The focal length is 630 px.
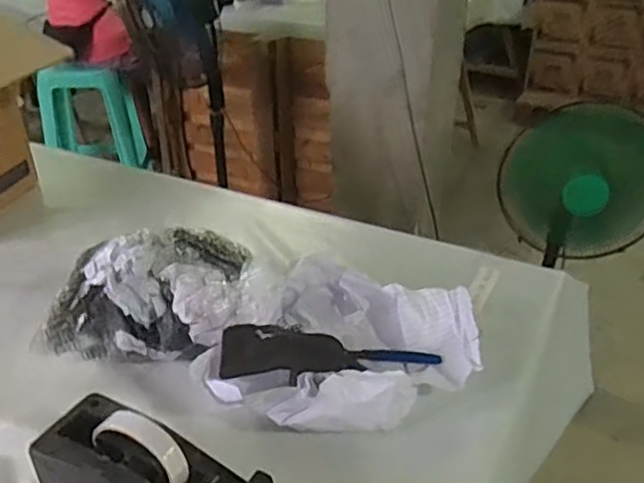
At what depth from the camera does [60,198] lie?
1.146m

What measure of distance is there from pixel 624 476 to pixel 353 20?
1.281 m

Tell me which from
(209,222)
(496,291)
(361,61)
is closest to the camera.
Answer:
(496,291)

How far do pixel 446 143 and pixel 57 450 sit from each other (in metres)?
1.412

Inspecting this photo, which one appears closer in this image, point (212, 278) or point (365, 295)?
point (212, 278)

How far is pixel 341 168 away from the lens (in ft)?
5.435

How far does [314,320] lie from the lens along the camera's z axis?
751 millimetres

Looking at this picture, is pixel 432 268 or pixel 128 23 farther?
pixel 128 23

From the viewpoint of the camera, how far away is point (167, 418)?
643 mm

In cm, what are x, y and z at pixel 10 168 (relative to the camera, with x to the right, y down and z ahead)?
(-50.7, -11.7, 104.7)

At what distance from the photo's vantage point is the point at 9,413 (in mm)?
646

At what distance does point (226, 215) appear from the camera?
1.024 metres

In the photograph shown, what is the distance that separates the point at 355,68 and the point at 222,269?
0.921 m

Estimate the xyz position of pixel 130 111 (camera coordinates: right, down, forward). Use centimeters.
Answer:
(-77.8, -52.3, 262.4)

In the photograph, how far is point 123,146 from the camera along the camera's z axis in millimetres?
2604

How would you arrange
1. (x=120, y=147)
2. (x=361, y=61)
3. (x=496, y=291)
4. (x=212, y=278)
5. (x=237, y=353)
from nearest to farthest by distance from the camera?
(x=237, y=353) < (x=212, y=278) < (x=496, y=291) < (x=361, y=61) < (x=120, y=147)

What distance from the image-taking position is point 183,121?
253.8 cm

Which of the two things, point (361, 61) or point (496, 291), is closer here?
point (496, 291)

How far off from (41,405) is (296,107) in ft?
5.991

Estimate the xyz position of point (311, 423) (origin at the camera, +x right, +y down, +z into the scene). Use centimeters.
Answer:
(-1.0, 17.2, 58.3)

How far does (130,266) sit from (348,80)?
38.58 inches

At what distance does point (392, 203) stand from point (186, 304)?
39.07 inches

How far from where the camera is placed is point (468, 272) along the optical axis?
87.9cm
